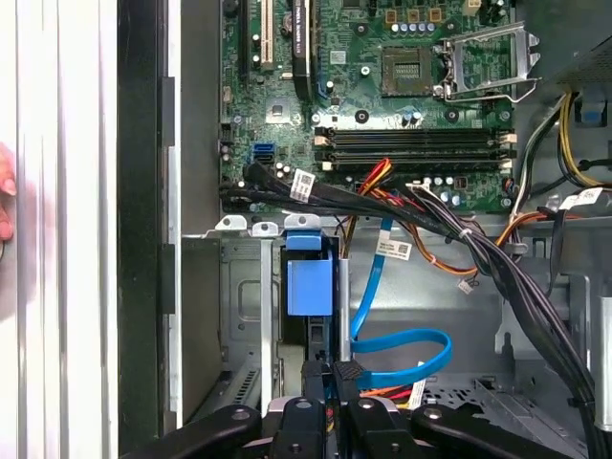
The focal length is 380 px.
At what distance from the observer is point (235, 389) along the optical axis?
0.931 ft

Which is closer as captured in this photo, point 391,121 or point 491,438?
point 491,438

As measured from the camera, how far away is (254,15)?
0.318 m

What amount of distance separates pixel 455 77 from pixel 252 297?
25.2 centimetres

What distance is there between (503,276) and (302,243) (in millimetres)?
142

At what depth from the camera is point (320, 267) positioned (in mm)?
179

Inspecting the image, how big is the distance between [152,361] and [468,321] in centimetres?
26.7

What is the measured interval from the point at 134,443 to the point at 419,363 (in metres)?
0.240

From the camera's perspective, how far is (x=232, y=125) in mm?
321

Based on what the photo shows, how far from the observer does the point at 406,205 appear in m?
0.264

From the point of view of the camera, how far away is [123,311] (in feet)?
0.544

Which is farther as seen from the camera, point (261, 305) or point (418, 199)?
point (418, 199)

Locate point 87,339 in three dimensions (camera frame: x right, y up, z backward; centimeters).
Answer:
(-20.1, -9.9, -34.9)

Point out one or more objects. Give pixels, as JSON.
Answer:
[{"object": "blue flat wire", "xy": [405, 378]}]

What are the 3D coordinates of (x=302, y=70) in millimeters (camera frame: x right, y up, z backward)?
(-1, 110, -255)

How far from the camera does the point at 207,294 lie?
29.1 cm

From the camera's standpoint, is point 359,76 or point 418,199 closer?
point 418,199

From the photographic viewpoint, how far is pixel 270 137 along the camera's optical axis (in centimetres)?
32.1
